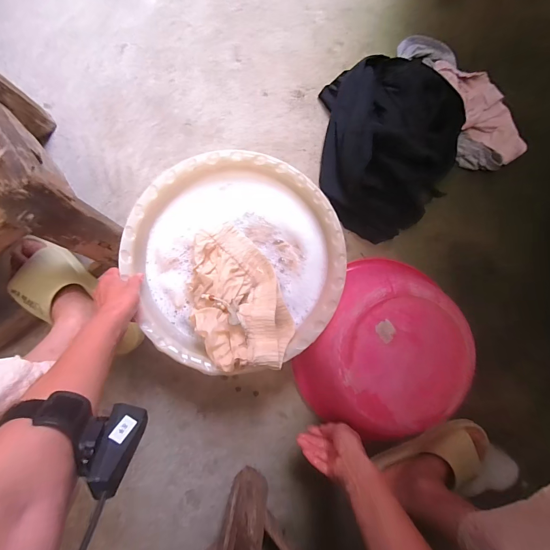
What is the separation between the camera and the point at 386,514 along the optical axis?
370 mm

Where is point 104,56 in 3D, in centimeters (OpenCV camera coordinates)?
(-35.5, -45.6, 66.2)

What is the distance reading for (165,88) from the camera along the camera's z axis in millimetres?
665

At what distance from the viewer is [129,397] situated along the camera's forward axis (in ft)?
1.970

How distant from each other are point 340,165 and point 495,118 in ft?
1.142

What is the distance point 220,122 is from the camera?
66.6 centimetres

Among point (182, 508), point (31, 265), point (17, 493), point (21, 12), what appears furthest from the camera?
point (21, 12)

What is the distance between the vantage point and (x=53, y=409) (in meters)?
0.258

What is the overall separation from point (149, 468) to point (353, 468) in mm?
394

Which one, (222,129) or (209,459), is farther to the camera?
(222,129)

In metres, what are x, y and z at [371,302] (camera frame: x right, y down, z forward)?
(0.158, 0.045, 0.520)

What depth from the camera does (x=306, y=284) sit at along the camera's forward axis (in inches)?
22.14

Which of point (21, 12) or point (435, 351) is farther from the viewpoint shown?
point (21, 12)

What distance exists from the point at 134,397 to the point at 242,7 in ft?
2.817

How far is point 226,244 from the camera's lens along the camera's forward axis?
0.546 meters

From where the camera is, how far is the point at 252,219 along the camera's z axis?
0.567 meters

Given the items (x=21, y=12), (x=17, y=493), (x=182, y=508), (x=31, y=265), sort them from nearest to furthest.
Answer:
(x=17, y=493)
(x=31, y=265)
(x=182, y=508)
(x=21, y=12)

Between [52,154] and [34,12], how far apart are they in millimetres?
318

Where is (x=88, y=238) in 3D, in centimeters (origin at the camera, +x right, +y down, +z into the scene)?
(-26.4, -5.1, 45.1)

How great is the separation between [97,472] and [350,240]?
555 mm

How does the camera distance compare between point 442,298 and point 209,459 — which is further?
point 209,459

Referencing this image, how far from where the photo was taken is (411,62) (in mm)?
661

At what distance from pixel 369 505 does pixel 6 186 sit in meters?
0.561
